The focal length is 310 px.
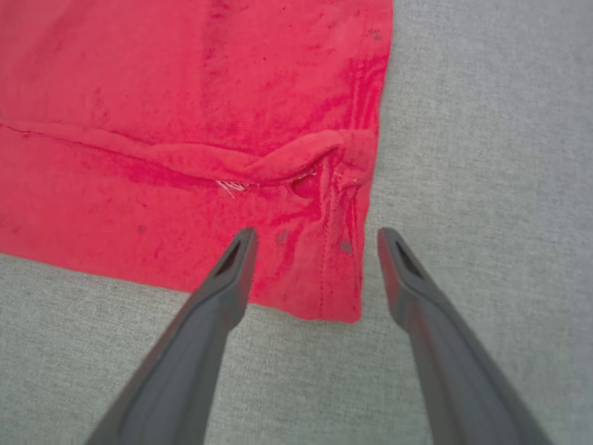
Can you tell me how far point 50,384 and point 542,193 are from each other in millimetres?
287

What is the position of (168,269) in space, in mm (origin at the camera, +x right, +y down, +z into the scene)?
(-66, 24, 160)

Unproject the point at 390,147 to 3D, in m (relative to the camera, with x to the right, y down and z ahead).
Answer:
(0.054, -0.043, 0.171)

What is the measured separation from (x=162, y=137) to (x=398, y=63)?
0.151m

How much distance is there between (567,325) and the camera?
0.147m

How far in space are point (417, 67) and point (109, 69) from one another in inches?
7.72

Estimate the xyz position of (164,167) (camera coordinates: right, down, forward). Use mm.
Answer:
(-71, -30, 165)

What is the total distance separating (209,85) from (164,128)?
0.038 m

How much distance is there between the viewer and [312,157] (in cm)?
14.5

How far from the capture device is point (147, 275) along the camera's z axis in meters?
0.160

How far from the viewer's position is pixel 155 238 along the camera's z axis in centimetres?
16.3

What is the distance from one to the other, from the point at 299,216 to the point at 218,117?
7.8 centimetres

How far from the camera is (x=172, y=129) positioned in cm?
17.8

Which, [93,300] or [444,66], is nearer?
[93,300]

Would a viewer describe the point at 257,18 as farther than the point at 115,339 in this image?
Yes

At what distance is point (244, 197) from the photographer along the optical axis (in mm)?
160

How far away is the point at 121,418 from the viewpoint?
0.055 meters

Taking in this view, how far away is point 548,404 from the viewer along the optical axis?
0.141 m

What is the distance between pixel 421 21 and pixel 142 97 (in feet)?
0.616

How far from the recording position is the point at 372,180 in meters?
0.166

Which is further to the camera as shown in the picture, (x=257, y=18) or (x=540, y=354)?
(x=257, y=18)
